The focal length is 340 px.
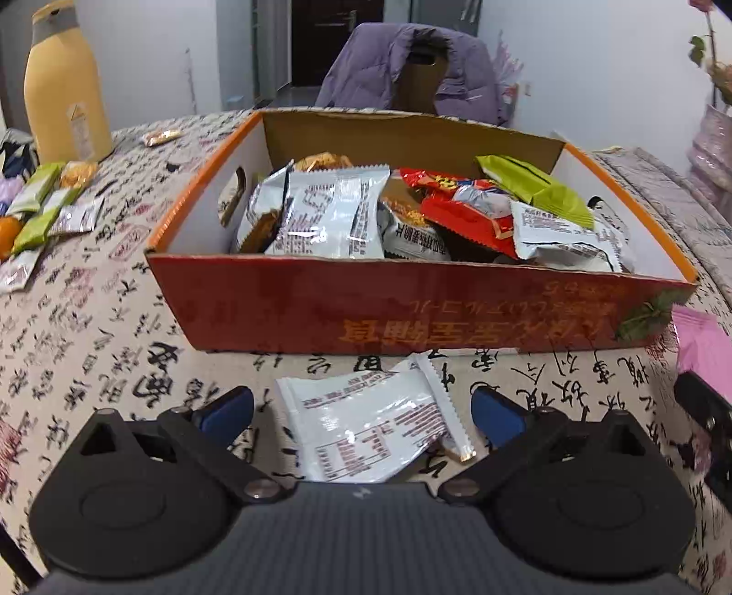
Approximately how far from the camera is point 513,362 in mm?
184

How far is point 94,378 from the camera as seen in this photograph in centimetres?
15.5

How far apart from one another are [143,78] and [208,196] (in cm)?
292.1

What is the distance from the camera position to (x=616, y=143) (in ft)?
2.68

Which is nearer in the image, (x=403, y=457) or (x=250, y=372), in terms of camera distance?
(x=403, y=457)

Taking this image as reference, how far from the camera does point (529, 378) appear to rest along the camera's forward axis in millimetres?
176

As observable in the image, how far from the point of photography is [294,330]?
0.16 m

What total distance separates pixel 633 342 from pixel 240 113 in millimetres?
638

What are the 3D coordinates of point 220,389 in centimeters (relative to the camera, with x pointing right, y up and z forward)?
(-7.4, -4.3, 16.3)

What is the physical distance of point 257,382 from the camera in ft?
0.55

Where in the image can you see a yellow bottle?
(64, 87)

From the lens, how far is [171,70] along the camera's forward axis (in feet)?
6.08

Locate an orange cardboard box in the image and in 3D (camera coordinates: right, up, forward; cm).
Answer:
(412,316), at (2.2, -0.5, 15.6)

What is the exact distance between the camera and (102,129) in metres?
0.37

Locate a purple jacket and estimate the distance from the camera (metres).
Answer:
(366, 68), 0.883 metres

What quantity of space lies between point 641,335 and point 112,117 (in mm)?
3415

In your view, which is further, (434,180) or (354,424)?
(434,180)

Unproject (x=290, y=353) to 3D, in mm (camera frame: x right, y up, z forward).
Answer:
(-39, -26, 179)

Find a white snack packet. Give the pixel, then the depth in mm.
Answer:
(366,430), 137 mm

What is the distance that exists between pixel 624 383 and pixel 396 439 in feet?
0.54
